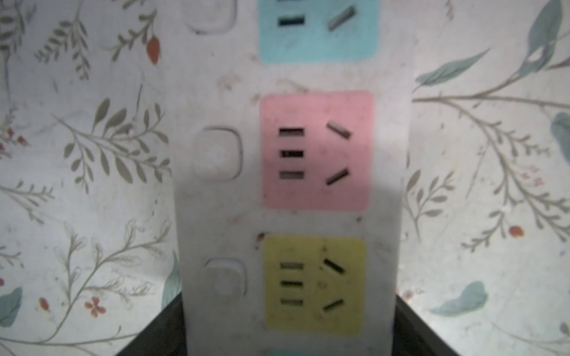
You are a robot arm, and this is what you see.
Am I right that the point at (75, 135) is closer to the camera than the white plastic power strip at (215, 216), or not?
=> no
